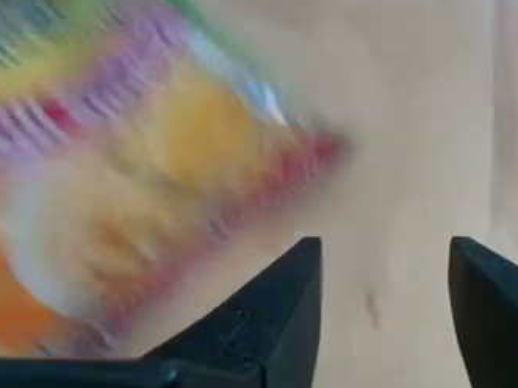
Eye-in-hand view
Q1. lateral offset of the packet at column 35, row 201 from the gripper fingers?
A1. Left 10.8 centimeters

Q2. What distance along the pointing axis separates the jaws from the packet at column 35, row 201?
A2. 5.3 centimeters

